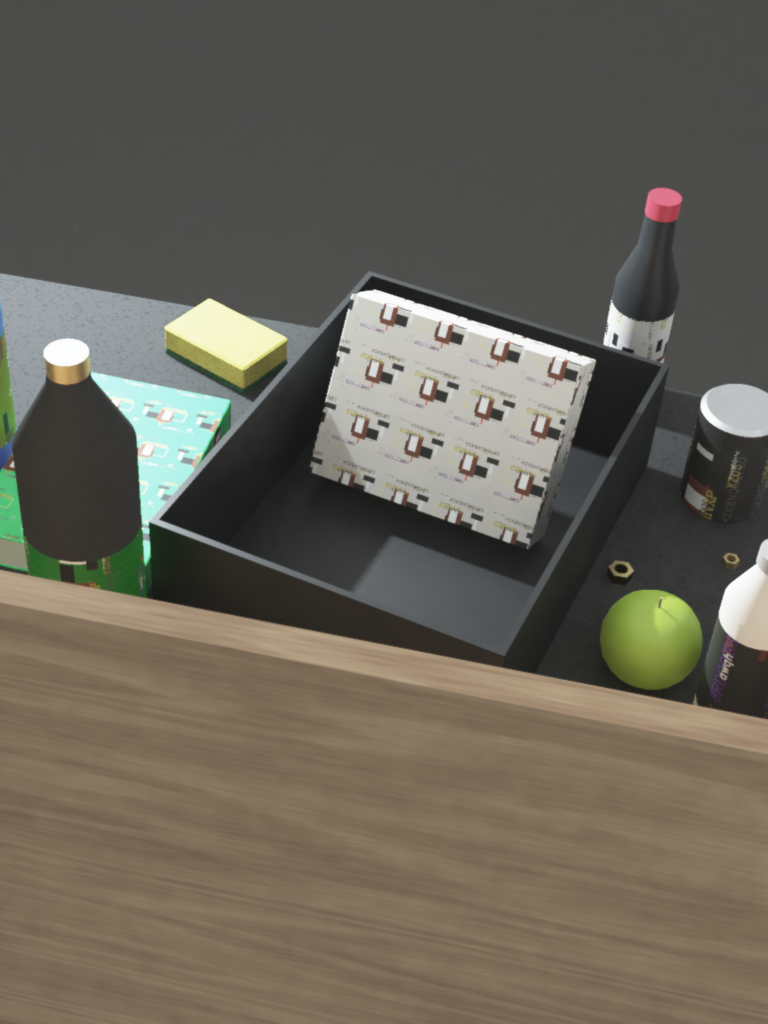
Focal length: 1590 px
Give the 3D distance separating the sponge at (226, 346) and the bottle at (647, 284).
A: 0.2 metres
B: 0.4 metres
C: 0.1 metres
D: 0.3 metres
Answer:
B
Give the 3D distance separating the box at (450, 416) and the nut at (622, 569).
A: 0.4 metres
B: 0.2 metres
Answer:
B
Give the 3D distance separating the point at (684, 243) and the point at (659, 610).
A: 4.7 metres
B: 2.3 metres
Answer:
B
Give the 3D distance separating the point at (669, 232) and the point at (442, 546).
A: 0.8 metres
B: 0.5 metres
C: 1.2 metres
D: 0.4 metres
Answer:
D
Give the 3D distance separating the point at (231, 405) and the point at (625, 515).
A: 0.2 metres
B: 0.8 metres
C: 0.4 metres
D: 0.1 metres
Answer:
C
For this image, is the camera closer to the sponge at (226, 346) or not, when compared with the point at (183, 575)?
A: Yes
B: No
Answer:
B
